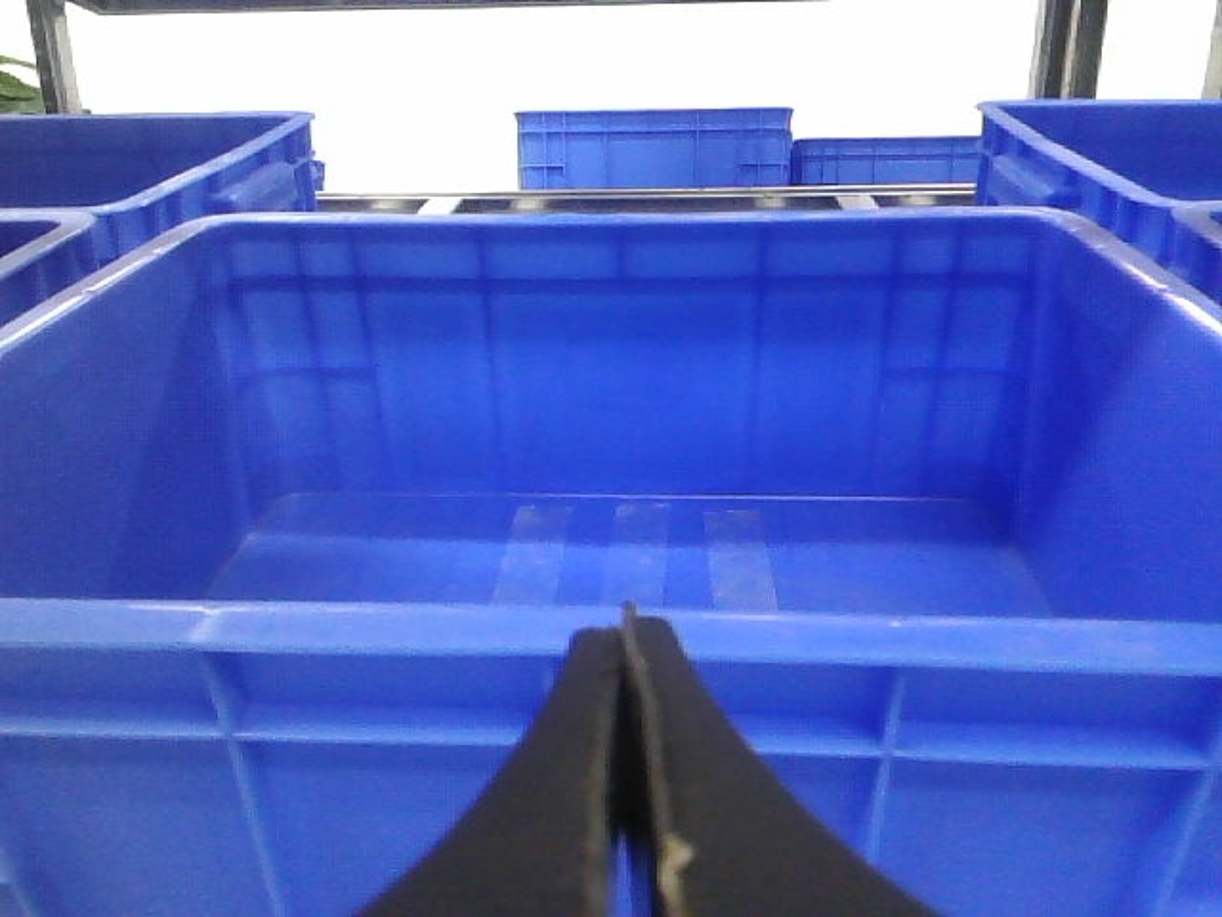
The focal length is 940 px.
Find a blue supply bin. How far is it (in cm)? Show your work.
Position in the image: (684, 148)
Edge pixels: (520, 150), (791, 146)
Size in the image = sqrt((791 - 520)^2 + (150 - 146)^2) = 271 px
True size ≈ 41.4 cm
Depth = focal length * true size / size in the image = 940 * 41.4 / 271 = 143.6 cm
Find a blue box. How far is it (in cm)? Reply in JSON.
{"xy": [149, 163], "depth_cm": 78.1}
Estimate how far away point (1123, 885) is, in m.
0.215
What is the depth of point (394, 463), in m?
0.525
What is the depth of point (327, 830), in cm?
21.8
